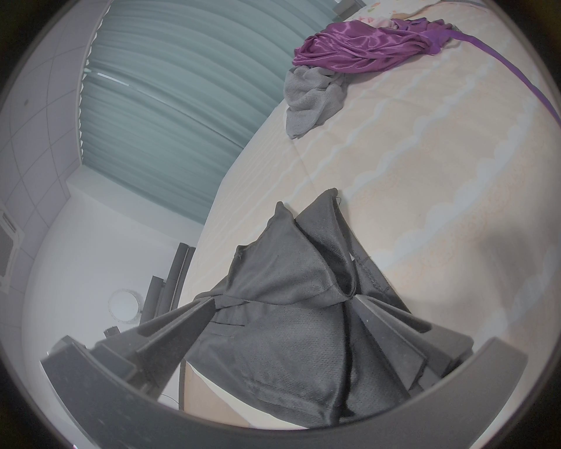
<question>Camera-to-spot at pixel (231, 330) range?</question>
<answer>19.8cm.</answer>
<question>What is the depth value of the spot at pixel (297, 301)?</question>
<answer>12.8cm.</answer>
<question>Which one is closer to the lens, the spot at pixel (245, 149) or the spot at pixel (169, 242), in this image?</question>
<answer>The spot at pixel (245, 149).</answer>
<question>Estimate the distance from the camera to the spot at pixel (389, 203).</question>
<answer>10.9cm.</answer>
<question>If you measured straight from the spot at pixel (169, 242) to the spot at pixel (245, 149) with a ruler, what would you get?</question>
<answer>201.6cm.</answer>
<question>From this vantage point, how far off is the spot at pixel (331, 300)?</question>
<answer>9.9cm.</answer>
<question>Tell me how far into the scene the spot at pixel (180, 277) sits, measured from the camera.</question>
<answer>184.2cm.</answer>
